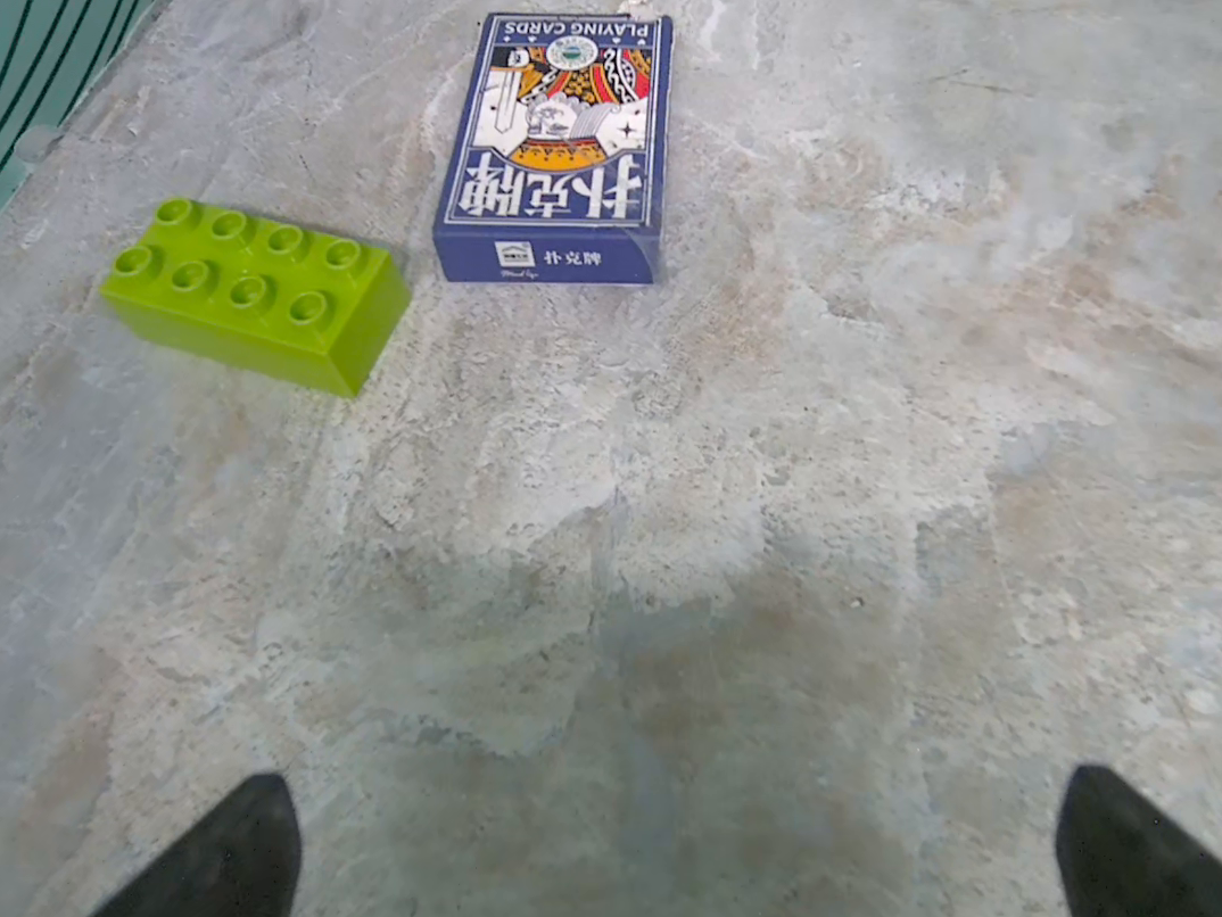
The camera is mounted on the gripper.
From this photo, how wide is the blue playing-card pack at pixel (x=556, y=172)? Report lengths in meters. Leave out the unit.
0.061

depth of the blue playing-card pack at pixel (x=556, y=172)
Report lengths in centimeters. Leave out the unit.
21.5

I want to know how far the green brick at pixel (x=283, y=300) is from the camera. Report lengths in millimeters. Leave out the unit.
194

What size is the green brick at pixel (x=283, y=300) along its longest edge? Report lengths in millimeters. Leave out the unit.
75

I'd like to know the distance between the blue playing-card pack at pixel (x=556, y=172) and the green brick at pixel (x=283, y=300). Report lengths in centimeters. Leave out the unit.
7.8

